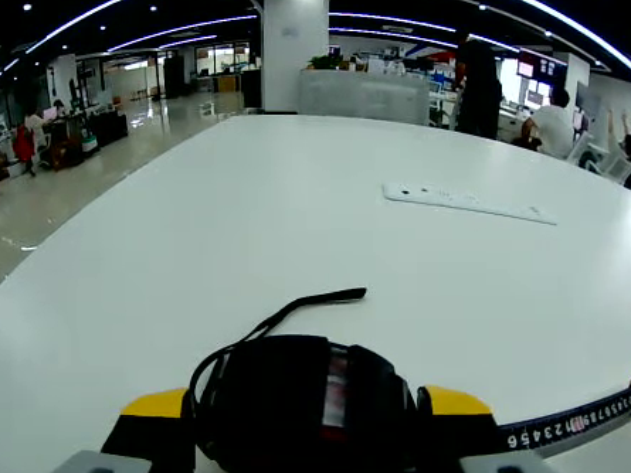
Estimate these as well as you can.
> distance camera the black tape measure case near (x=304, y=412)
Roughly 7.9 cm.
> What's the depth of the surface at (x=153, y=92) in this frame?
It's 509.8 cm away.
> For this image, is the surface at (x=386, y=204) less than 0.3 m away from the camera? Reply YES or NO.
NO
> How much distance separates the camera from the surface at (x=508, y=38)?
Depth: 430.5 cm.
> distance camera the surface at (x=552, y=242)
Approximately 33.0 cm.
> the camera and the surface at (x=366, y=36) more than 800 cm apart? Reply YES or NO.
NO
